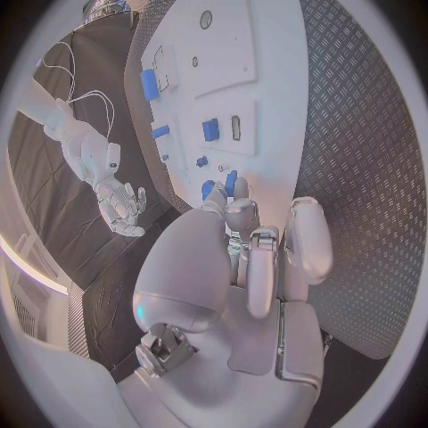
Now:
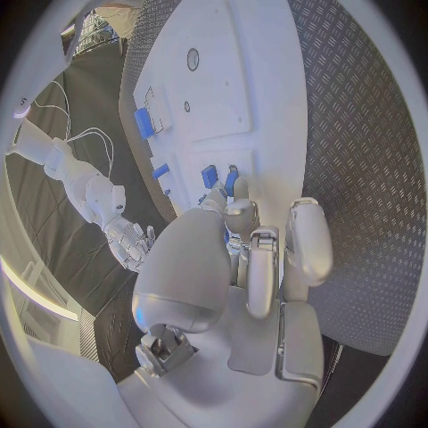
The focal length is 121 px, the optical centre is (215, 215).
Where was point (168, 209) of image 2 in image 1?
[164, 179]
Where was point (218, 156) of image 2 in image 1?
[220, 110]
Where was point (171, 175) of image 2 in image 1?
[171, 136]
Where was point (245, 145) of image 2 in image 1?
[249, 97]
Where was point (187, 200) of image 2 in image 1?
[185, 165]
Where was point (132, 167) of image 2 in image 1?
[131, 140]
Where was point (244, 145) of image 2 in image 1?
[248, 97]
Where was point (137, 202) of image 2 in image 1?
[134, 177]
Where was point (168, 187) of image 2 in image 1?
[167, 152]
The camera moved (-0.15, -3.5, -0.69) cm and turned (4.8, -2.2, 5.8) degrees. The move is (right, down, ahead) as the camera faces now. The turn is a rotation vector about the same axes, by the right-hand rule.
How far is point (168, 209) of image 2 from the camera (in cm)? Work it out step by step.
Match in image 1: (164, 179)
Lens distortion: too large to triangulate
Estimated depth ~ 50.6 cm
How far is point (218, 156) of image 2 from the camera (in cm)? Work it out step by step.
Match in image 1: (220, 110)
Lens distortion: too large to triangulate
Estimated depth ~ 14.0 cm
